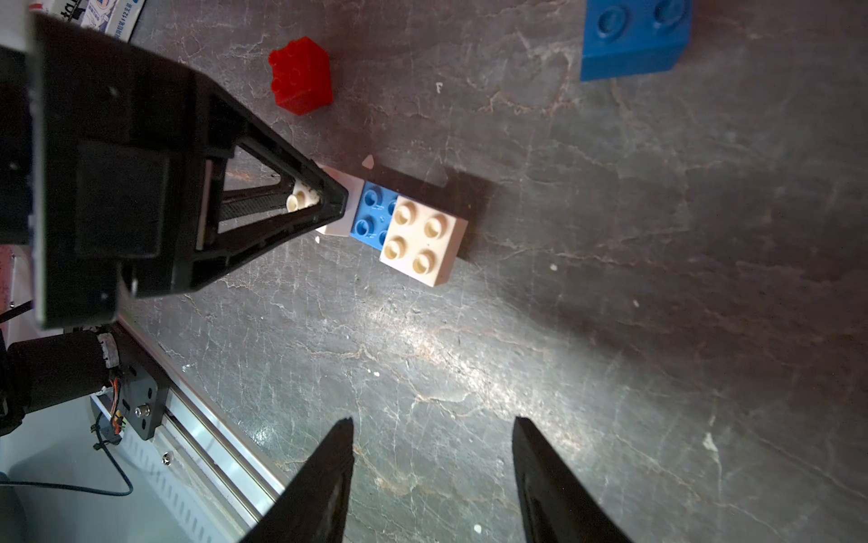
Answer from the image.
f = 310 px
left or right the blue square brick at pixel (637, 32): right
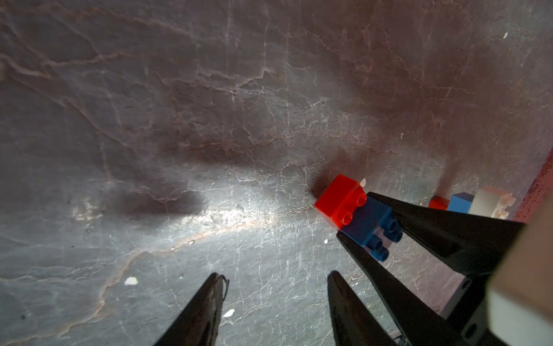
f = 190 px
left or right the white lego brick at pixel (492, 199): right
